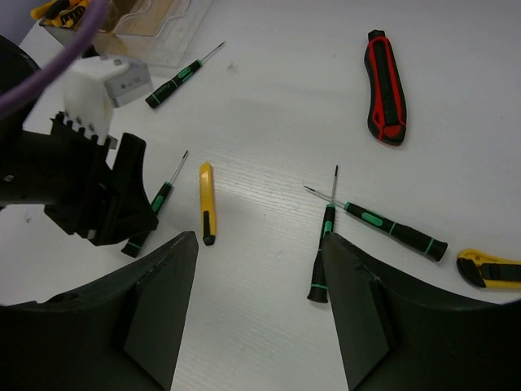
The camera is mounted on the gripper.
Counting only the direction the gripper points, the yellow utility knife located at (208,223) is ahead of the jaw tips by thirteen centimetres.
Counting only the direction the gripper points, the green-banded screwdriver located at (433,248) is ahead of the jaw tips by seven centimetres.
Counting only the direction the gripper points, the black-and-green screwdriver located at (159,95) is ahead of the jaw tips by thirty-one centimetres.
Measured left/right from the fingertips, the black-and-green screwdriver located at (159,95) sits fourteen centimetres left.
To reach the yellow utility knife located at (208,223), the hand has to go left.
